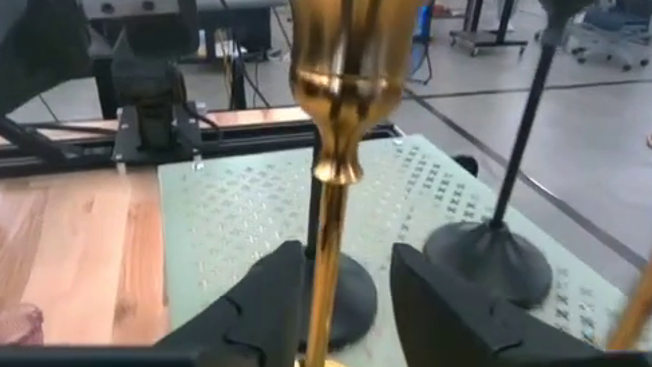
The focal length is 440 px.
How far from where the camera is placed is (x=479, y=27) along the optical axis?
475.3cm

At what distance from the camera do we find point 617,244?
73.56 inches

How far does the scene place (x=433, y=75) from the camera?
12.288ft

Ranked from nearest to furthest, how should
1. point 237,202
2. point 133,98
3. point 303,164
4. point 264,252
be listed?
point 264,252, point 237,202, point 303,164, point 133,98

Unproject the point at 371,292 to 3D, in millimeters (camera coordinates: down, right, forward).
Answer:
(54, 22, 218)

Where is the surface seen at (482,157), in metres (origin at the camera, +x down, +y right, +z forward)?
(-0.147, 0.880, 2.495)

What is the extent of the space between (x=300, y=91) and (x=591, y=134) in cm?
322.8

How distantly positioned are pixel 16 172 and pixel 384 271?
57.2 cm

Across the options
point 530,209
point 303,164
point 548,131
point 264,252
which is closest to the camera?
point 264,252

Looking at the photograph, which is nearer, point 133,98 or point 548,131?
point 133,98

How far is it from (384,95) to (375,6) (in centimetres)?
1.8

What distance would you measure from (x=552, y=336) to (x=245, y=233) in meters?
0.216

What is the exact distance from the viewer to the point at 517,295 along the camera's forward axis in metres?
0.222

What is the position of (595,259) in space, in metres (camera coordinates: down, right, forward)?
(0.302, 1.072, 1.777)

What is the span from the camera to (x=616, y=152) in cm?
263.3

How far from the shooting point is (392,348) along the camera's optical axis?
7.89 inches

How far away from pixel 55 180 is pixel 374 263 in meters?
0.522

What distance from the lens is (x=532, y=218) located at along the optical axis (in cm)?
199.5

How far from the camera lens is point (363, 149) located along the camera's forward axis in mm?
372

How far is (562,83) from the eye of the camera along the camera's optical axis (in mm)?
3692

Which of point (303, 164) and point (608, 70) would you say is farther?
point (608, 70)

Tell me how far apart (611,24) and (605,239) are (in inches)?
129.42

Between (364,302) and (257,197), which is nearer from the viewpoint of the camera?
(364,302)
